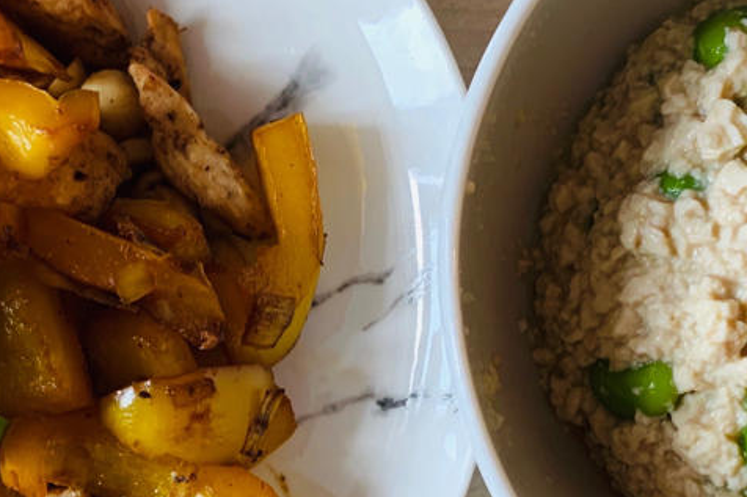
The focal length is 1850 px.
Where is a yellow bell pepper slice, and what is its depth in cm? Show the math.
Position in the image: (283, 261)
Edges: (255, 361), (298, 113)
Apparent size = √((298 − 255)² + (361 − 113)²) = 252 px
Actual size ≈ 5.3 cm
Depth = focal length × actual size / apparent size = 1850 × 5.3 / 252 = 38.9 cm
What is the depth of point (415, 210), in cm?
39.6
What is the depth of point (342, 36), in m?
0.40
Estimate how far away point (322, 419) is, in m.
0.40
